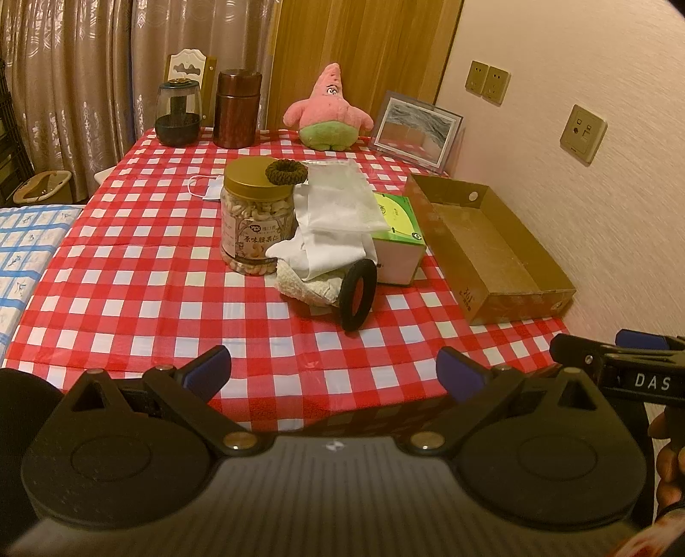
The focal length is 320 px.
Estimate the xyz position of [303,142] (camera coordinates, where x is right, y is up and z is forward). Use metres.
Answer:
(-0.080, 0.335, 0.779)

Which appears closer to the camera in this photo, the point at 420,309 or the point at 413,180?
the point at 420,309

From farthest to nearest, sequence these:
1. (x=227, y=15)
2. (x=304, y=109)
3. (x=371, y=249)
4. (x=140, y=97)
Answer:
1. (x=140, y=97)
2. (x=227, y=15)
3. (x=304, y=109)
4. (x=371, y=249)

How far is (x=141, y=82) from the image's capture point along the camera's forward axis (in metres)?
1.248

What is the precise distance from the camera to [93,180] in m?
1.554

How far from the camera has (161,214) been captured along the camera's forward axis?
488 millimetres

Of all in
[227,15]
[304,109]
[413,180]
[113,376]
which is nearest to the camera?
[113,376]

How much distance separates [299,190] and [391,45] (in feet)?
2.210

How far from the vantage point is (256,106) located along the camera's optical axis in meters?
0.694

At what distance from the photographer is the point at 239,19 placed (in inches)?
45.48

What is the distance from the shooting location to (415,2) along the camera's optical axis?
632mm

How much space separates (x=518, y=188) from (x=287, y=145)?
0.561m

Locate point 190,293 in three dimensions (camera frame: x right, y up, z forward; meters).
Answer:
(-0.184, -0.028, 0.381)

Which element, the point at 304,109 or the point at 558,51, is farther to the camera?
the point at 304,109

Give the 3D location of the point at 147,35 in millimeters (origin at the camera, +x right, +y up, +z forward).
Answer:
(-969, 1224, 1090)

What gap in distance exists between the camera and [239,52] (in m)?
1.272

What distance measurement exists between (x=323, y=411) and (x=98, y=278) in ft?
1.151

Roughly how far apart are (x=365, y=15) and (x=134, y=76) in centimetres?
133.9

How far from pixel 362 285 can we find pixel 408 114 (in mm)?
603

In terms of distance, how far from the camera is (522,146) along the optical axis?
0.548m

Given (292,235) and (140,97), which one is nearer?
(292,235)

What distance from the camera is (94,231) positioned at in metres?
0.422

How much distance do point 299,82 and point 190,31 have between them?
0.996 m
